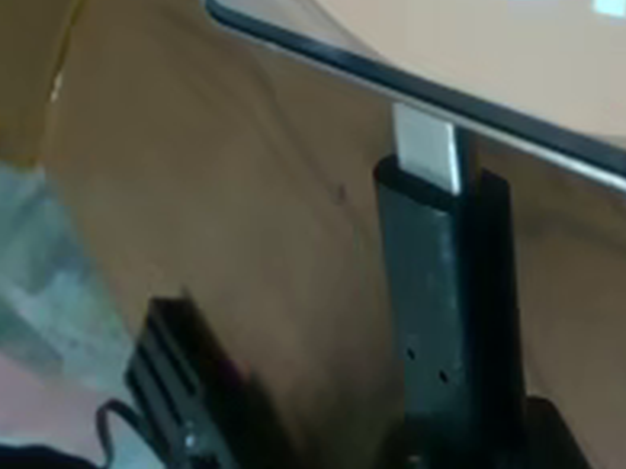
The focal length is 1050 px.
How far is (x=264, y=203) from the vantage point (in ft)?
1.96

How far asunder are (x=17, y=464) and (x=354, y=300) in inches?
6.43

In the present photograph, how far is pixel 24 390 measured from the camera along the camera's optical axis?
110.2cm

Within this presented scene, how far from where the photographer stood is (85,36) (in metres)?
0.90

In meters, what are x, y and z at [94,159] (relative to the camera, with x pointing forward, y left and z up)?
(0.839, 0.167, 0.061)

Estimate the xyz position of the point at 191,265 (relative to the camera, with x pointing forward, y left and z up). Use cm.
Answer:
(66.8, 7.3, -1.7)

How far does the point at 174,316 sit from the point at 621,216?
349mm

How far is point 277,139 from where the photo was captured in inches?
23.38

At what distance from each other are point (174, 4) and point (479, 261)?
689 mm

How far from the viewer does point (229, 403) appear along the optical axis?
1.905 feet

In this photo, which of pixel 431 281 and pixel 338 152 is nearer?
pixel 431 281

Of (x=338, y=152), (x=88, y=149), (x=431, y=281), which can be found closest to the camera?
(x=431, y=281)

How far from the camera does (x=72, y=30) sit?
0.93 meters

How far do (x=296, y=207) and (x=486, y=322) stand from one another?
0.48m

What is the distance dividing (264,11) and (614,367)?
0.31 m

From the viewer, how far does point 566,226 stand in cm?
39.1

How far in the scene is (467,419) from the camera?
86mm

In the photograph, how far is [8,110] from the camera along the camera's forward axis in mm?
949

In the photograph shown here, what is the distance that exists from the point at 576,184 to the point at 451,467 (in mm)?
318

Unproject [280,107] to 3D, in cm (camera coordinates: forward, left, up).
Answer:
(59.5, 1.6, 7.3)

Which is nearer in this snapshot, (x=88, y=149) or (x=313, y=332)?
(x=313, y=332)

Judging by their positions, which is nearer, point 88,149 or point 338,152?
point 338,152

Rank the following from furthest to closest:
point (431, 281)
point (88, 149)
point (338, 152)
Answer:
1. point (88, 149)
2. point (338, 152)
3. point (431, 281)
